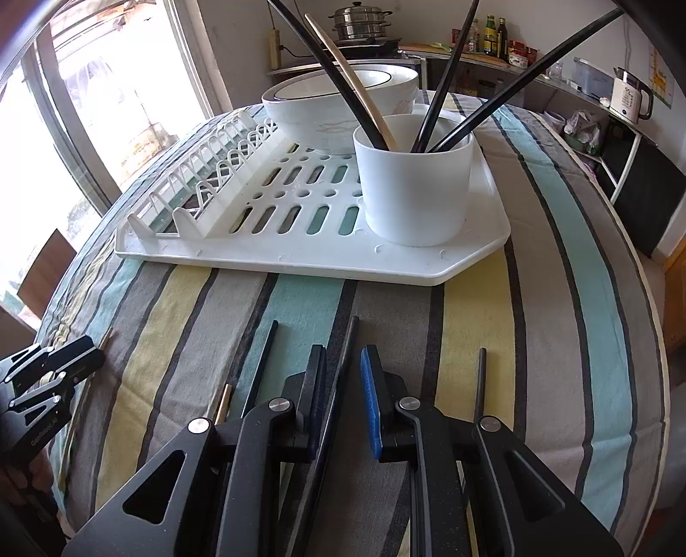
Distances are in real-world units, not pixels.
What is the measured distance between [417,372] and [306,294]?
7.8 centimetres

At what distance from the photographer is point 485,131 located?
10.11 inches

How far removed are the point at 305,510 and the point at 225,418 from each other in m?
0.064

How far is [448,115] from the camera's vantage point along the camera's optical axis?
0.257 metres

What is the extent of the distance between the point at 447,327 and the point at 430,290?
0.082 feet

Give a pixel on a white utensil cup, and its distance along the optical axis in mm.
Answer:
(414, 189), 119 mm

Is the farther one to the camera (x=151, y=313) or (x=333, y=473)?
(x=151, y=313)

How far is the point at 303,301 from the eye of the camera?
0.155 meters

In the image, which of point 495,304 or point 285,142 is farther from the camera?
point 285,142

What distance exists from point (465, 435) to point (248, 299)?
14.3 cm

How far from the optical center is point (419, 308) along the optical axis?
0.466ft

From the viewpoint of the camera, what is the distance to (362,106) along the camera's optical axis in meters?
0.126

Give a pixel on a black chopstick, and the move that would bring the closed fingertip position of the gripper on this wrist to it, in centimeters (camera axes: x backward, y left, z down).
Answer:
[339,386], offset (0.6, 0.2, 1.2)

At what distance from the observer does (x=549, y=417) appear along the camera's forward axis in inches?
3.66

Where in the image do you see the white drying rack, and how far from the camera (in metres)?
[429, 266], 0.137 metres

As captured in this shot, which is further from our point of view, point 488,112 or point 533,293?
point 533,293

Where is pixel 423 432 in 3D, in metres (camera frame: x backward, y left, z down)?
(-0.063, -0.023, 0.040)

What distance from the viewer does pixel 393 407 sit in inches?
2.98

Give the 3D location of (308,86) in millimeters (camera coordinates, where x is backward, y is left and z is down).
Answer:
(-231, 36, -225)

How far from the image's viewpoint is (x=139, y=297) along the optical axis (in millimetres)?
181
